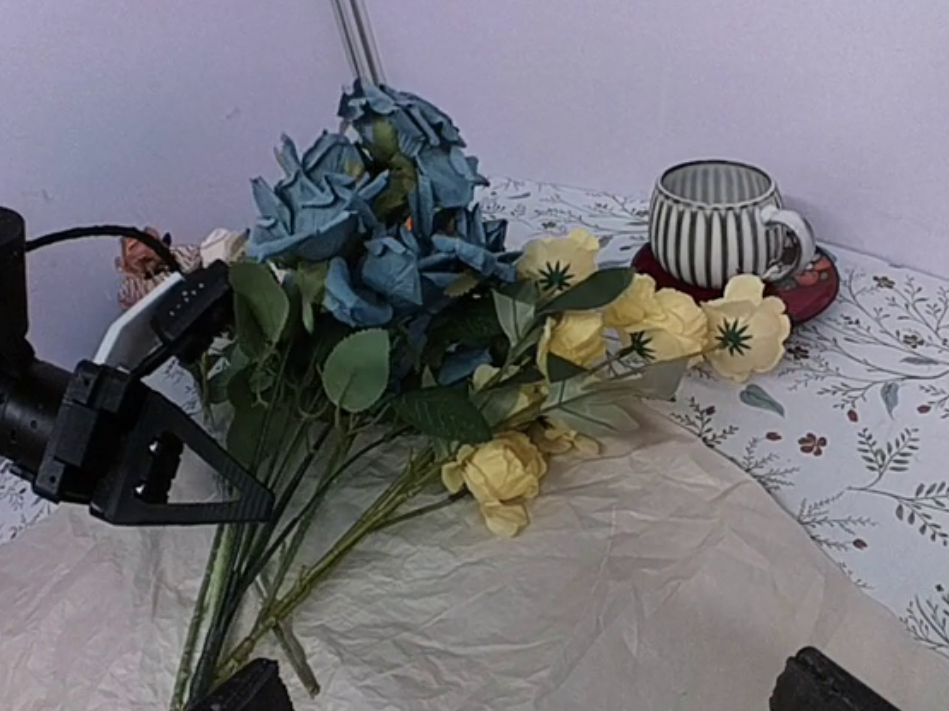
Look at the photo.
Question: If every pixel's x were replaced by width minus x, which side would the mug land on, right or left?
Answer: left

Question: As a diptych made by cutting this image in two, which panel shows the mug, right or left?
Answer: right

